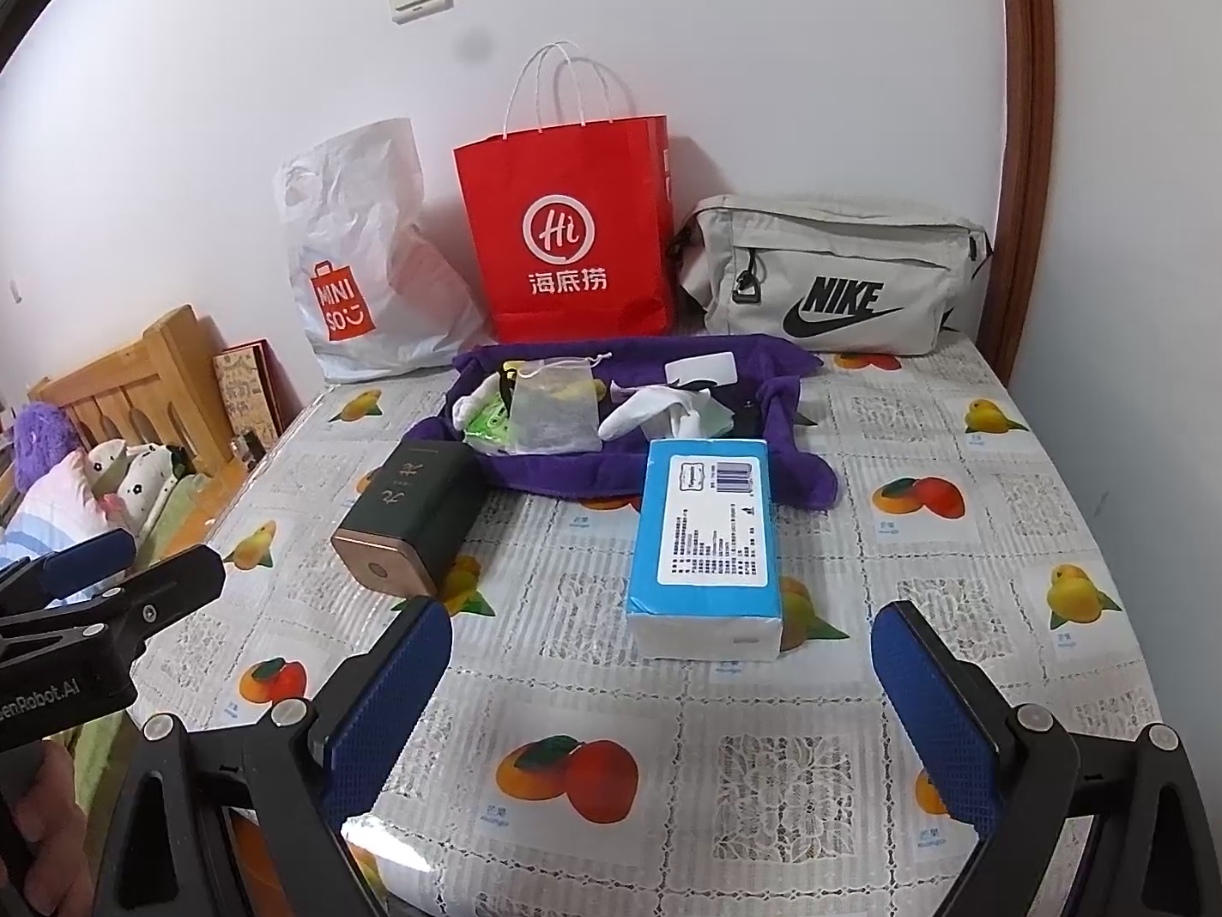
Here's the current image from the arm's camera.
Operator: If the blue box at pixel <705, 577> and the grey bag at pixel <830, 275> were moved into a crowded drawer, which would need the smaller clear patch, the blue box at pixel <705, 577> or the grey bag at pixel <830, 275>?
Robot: the blue box
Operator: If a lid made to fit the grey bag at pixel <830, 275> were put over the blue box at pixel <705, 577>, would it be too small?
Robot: no
